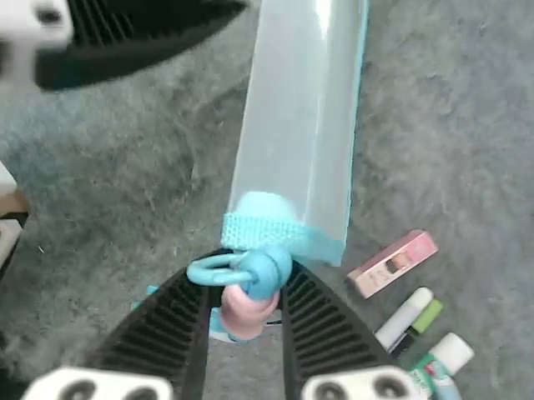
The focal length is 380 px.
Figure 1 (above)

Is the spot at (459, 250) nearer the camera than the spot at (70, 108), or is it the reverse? the spot at (70, 108)
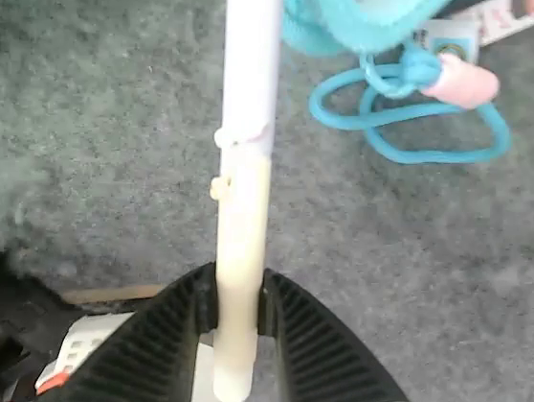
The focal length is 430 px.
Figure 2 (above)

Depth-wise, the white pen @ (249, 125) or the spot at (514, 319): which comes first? the white pen @ (249, 125)
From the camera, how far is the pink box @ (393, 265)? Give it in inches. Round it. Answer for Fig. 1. 10 in
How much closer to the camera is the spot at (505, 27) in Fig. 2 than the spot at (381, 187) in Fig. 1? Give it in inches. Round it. 3 in
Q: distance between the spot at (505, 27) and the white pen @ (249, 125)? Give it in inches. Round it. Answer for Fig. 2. 5 in
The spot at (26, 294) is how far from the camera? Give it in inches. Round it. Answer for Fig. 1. 9 in
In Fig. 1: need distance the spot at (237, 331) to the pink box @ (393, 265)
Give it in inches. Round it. 6 in
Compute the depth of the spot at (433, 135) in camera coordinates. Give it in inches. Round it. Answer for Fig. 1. 11 in
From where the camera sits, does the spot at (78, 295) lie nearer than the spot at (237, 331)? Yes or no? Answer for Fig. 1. no
